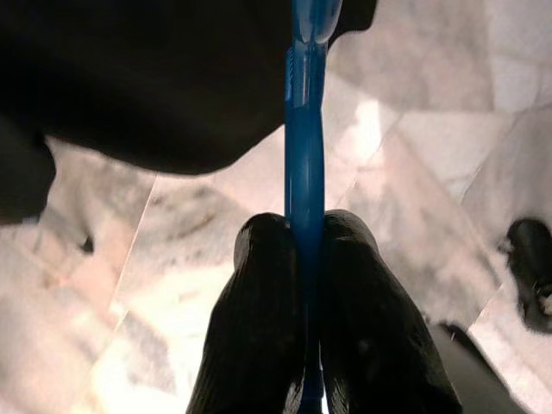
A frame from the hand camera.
Q: Out of the point at (x=180, y=349) and the point at (x=538, y=197), which one is the farther away?
[A] the point at (x=538, y=197) [B] the point at (x=180, y=349)
A: B
Q: Out of the point at (x=97, y=234) and the point at (x=303, y=33), which one is the farther away?
[A] the point at (x=303, y=33) [B] the point at (x=97, y=234)
A: B
Q: Out of the point at (x=297, y=67) and the point at (x=473, y=302), which one is the farther away?
[A] the point at (x=297, y=67) [B] the point at (x=473, y=302)
A: B
Q: Tell me the distance from the viewpoint to the point at (x=504, y=114).
[A] 24.8 in [B] 41.9 in [C] 14.7 in [D] 8.7 in
A: A
Q: What is the Euclidean distance between the point at (x=504, y=114) and the point at (x=97, y=234)?
[A] 66.4 in [B] 230.4 in [C] 35.7 in [D] 123.7 in
A: C
